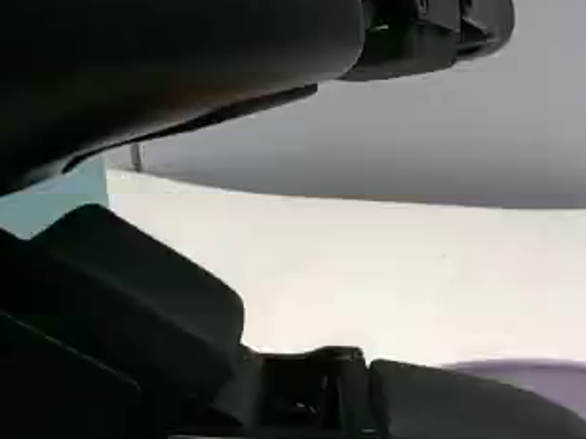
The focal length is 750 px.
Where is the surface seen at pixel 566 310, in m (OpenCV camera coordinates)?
(0.120, 0.040, 0.317)

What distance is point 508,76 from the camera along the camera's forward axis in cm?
41.3

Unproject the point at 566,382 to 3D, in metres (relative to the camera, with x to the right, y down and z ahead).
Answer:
(0.088, 0.053, 0.233)

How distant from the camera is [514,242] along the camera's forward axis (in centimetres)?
38.2

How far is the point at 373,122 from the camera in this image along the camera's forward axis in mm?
445

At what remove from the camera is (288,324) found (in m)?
0.321

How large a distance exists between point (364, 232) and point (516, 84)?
0.120 meters

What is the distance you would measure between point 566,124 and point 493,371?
0.225m

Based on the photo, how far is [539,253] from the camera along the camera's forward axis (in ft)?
1.210

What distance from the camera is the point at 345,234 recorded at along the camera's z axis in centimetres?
40.4

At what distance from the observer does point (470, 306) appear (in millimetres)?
324

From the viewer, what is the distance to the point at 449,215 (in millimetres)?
420

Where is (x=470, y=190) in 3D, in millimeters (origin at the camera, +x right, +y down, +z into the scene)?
(108, -17, 447)

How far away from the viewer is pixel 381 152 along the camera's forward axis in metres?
0.451
